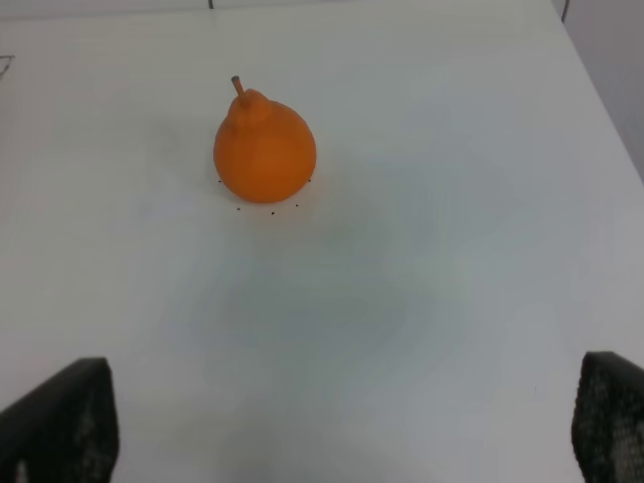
the point at column 558, row 356 camera distance - 382 mm
less depth (the point at column 18, row 227 vs the point at column 537, row 337) - the point at column 537, row 337
greater camera distance (the point at column 221, row 437, the point at column 128, row 119) - the point at column 128, row 119
point-to-point distance the point at column 128, row 119–the point at column 221, row 437 - 312 mm
the point at column 187, row 69 ↔ the point at column 18, row 227 distance - 224 mm
the point at column 105, row 168 depth - 502 mm
the point at column 187, row 69 distance from viewpoint - 590 mm
3D dist the point at column 558, row 356 to the point at column 537, row 337 - 17 mm
